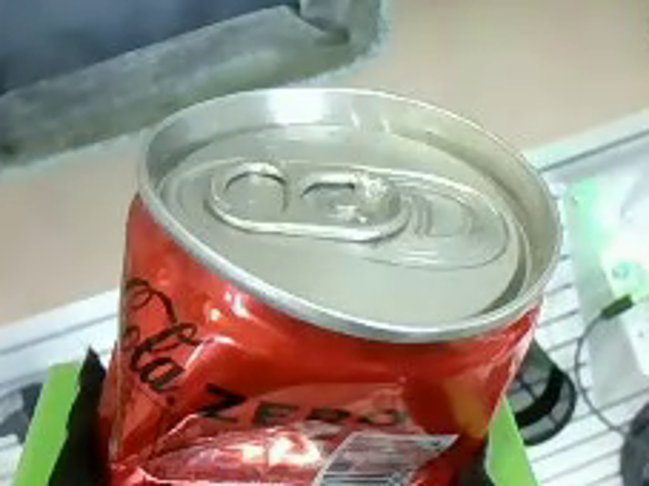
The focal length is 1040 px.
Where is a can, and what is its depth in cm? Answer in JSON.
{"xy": [310, 384], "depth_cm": 11.1}
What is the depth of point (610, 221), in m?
0.879
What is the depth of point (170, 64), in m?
0.639
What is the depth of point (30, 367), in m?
0.859
